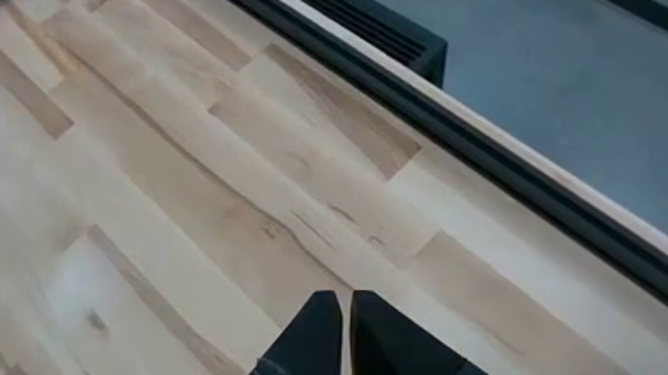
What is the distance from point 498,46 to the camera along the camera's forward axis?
1.54 meters

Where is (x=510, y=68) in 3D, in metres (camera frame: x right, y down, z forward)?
(0.460, -0.308, 1.497)

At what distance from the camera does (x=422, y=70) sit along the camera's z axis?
0.87m

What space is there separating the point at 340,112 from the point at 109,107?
20.8cm

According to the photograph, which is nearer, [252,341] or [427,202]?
[252,341]

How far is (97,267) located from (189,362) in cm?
11.0

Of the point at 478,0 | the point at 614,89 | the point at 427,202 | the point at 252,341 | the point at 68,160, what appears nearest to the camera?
the point at 252,341

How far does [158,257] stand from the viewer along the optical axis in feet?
1.36

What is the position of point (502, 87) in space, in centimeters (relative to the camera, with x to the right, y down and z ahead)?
(43.0, -25.5, 146.9)

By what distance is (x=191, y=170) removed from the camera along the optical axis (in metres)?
0.45

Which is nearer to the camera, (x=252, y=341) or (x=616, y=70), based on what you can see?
(x=252, y=341)

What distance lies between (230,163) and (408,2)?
1341mm

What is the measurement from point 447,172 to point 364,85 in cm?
10.1

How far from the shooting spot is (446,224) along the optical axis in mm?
405

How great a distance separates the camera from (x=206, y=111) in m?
0.48

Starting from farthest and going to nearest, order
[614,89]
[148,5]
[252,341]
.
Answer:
[614,89] > [148,5] > [252,341]

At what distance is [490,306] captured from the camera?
37.4 centimetres

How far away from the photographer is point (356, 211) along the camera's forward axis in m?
0.42

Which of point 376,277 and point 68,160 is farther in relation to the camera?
point 68,160

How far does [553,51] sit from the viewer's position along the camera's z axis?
1511 mm

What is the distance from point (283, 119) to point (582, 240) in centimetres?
24.4

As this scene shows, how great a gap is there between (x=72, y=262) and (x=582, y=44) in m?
1.45

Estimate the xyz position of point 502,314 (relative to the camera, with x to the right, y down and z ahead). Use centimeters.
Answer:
(11.2, 8.5, 37.0)
